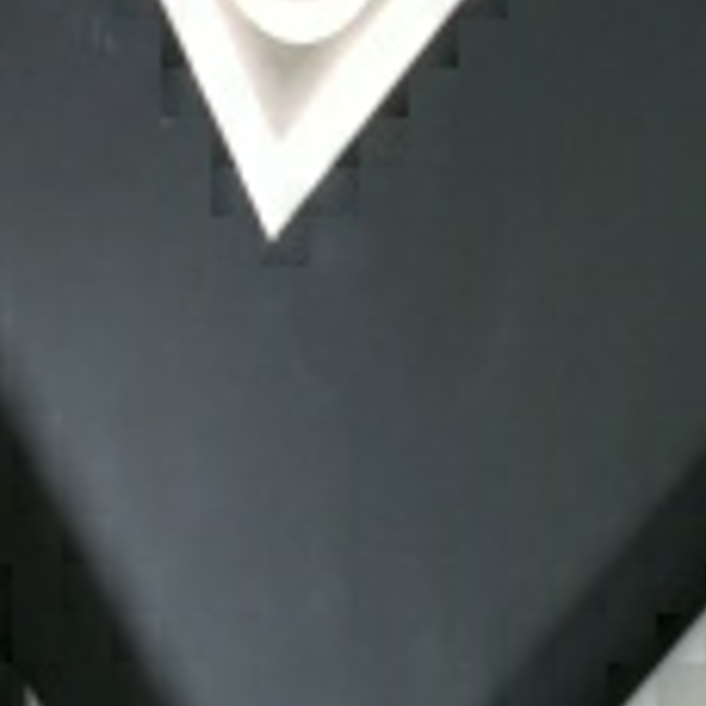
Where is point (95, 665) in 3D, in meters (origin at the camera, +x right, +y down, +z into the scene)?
(-0.053, 0.036, 0.207)

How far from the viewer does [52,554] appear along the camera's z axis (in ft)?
0.662

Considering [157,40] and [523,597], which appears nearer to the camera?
[157,40]

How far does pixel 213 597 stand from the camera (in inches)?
8.03

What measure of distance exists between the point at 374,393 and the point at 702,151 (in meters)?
0.070

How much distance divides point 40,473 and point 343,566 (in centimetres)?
6.2

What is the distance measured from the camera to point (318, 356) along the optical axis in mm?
196

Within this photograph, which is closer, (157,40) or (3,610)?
(157,40)

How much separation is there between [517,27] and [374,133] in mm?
29

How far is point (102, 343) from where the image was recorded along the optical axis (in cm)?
19.4

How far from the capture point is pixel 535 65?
185 millimetres

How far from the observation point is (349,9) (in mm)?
151

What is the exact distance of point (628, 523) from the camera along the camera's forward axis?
20.6 cm

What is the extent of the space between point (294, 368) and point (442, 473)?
0.108 feet

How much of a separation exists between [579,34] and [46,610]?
0.125 meters

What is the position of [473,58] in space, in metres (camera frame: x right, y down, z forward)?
(0.023, -0.032, 0.185)

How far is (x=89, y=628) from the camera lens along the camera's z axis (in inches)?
8.08

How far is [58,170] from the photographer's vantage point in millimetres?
187

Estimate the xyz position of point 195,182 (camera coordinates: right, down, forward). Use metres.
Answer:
(-0.030, -0.019, 0.188)
